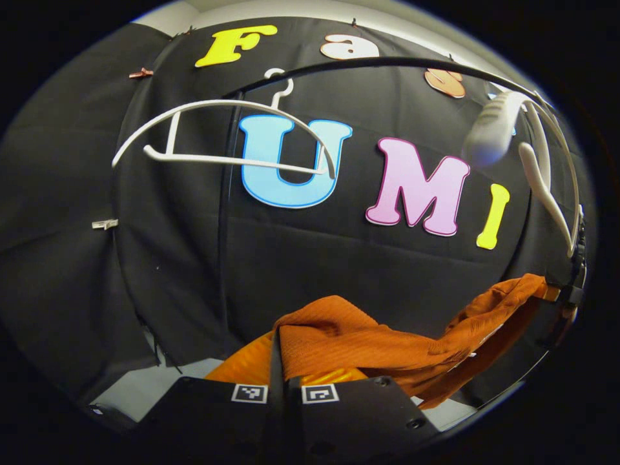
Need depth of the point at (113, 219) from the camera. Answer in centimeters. 51.9 cm
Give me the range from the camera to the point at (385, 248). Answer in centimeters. 63.4 cm
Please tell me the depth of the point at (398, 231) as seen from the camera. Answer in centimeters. 61.7 cm
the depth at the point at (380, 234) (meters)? 0.620 m
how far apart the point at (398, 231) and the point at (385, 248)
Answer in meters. 0.075 m
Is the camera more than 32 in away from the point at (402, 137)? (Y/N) N
